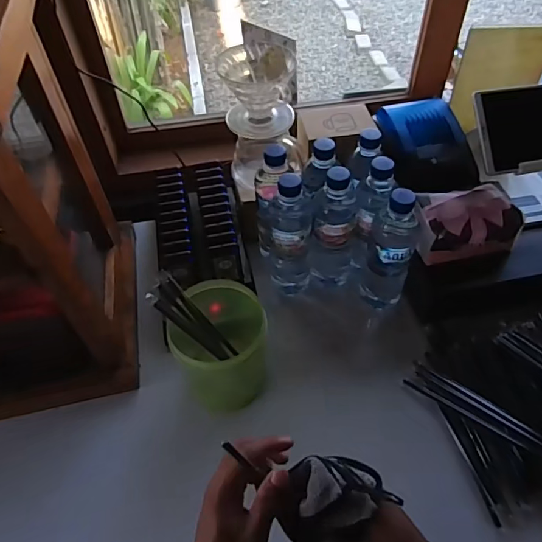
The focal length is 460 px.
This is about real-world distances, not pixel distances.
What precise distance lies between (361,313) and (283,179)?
25.9 centimetres

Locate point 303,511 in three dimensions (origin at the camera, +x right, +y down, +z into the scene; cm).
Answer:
(2.9, 20.6, 41.2)

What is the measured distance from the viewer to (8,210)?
0.414m

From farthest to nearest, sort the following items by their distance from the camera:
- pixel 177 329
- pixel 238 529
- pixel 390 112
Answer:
pixel 390 112 → pixel 177 329 → pixel 238 529

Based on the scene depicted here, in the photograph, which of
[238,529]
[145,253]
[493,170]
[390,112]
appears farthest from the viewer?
[145,253]

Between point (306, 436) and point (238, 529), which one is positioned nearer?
point (238, 529)

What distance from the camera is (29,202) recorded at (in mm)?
438

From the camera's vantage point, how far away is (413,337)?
0.686 meters

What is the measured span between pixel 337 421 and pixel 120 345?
1.039ft

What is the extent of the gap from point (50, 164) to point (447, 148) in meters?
0.571

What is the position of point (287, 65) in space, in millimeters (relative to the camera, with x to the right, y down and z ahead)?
(25, -302, 647)

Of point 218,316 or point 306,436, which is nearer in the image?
point 306,436

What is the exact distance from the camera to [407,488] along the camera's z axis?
0.584m

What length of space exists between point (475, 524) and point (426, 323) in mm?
259

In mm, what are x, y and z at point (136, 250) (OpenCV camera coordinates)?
(-235, -39, 818)

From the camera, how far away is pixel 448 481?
574 mm

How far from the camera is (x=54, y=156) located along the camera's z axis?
1.868ft

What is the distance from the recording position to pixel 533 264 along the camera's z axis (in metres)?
0.650

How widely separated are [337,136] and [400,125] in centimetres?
10.4

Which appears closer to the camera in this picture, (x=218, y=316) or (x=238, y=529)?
(x=238, y=529)

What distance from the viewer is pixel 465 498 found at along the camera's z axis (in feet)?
1.837

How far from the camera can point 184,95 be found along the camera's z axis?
2.623 meters

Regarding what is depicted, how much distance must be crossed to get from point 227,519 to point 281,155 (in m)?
0.432
